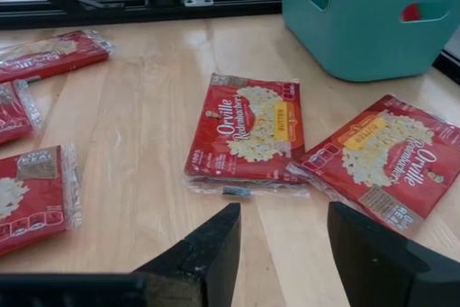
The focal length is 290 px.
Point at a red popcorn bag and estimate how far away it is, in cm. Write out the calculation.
Location: (386, 165)
Opposite edges: (342, 127), (442, 194)
Apparent span = sqrt((442 - 342)**2 + (194 - 127)**2) = 120 px
Actual span ~ 10.3 cm
Depth = focal length * actual span / apparent span = 290 * 10.3 / 120 = 24.9 cm
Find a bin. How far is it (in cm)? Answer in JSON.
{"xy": [368, 46], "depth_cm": 32.7}
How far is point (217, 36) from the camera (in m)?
0.458
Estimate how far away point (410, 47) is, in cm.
33.6
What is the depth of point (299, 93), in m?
0.331
